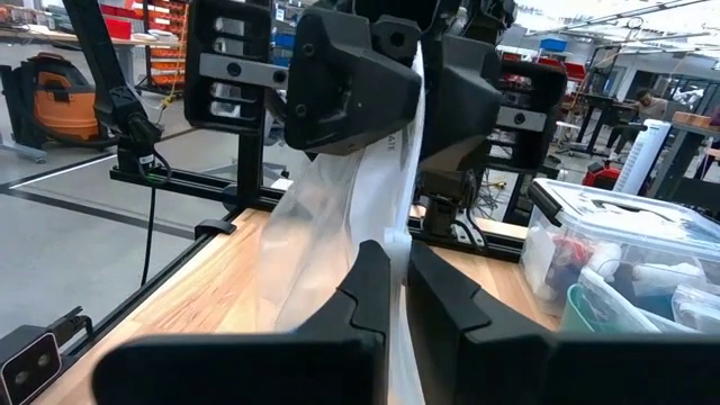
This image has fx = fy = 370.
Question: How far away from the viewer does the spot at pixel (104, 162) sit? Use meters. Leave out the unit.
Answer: 2.68

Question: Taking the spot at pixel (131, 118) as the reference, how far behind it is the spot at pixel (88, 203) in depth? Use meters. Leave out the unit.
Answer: 1.42

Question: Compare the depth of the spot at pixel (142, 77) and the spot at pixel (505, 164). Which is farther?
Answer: spot at pixel (142, 77)

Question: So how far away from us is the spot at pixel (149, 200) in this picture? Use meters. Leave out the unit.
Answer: 2.24

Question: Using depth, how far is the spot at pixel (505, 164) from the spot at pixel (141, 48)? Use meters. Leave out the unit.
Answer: 4.48

